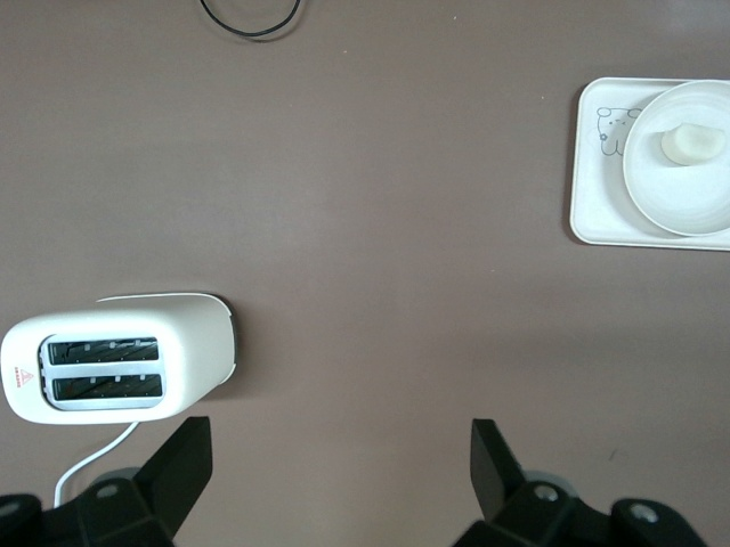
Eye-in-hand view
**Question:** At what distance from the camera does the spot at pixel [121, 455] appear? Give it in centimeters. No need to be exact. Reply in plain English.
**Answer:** The spot at pixel [121, 455] has a depth from the camera of 66 cm.

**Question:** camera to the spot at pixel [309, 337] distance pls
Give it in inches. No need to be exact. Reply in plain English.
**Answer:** The spot at pixel [309, 337] has a depth from the camera of 25 in.

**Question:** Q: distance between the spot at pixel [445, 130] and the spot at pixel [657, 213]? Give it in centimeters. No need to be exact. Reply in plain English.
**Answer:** Taking depth into account, the spot at pixel [445, 130] and the spot at pixel [657, 213] are 31 cm apart.

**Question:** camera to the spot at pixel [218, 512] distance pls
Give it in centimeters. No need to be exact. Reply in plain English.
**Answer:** In camera coordinates, the spot at pixel [218, 512] has a depth of 65 cm.

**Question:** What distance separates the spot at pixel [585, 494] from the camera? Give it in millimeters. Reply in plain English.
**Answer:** The camera is separated from the spot at pixel [585, 494] by 629 mm.

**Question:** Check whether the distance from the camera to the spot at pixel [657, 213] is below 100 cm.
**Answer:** Yes.

